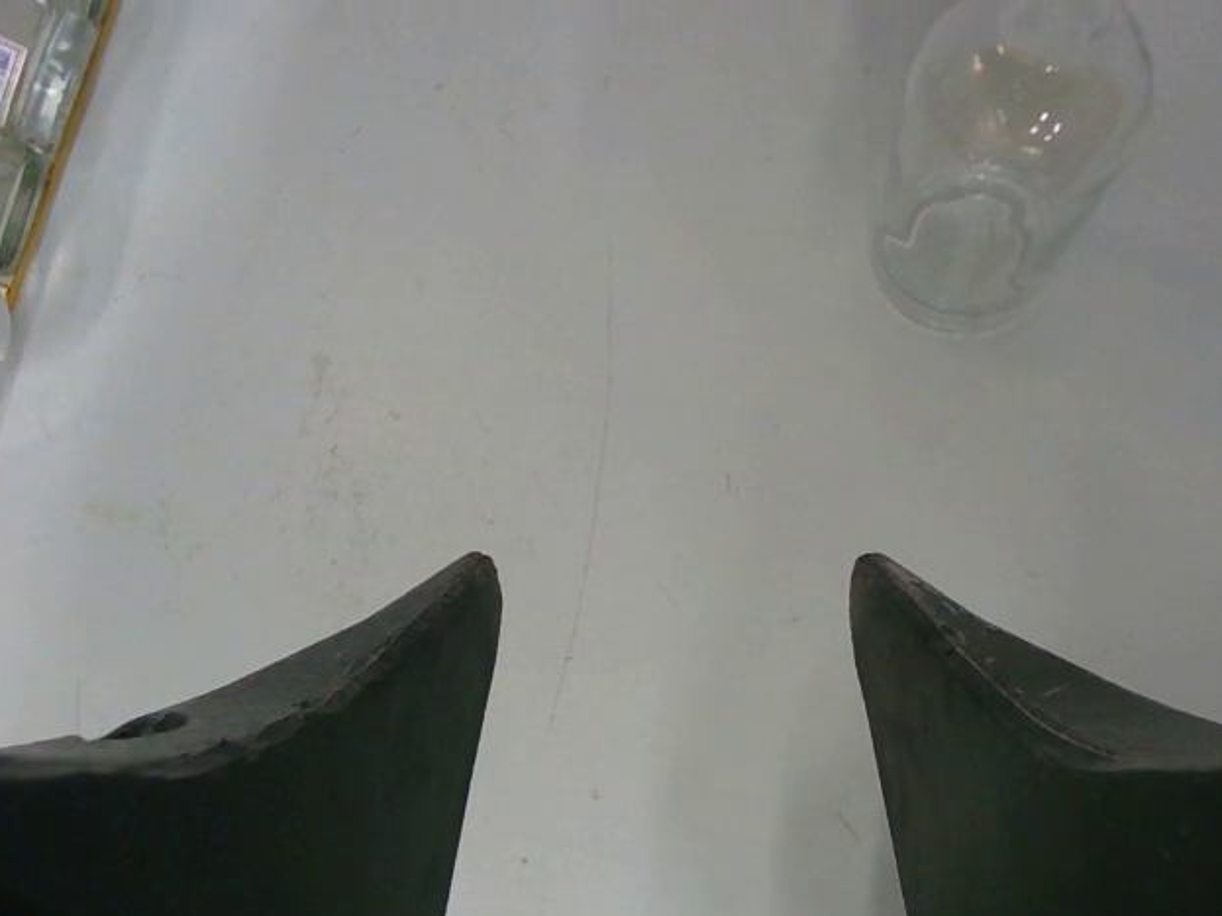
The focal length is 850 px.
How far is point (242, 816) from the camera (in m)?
0.065
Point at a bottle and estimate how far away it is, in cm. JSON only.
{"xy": [1028, 99], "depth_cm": 30.7}
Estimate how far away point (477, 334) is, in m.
0.469
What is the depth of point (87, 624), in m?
0.451
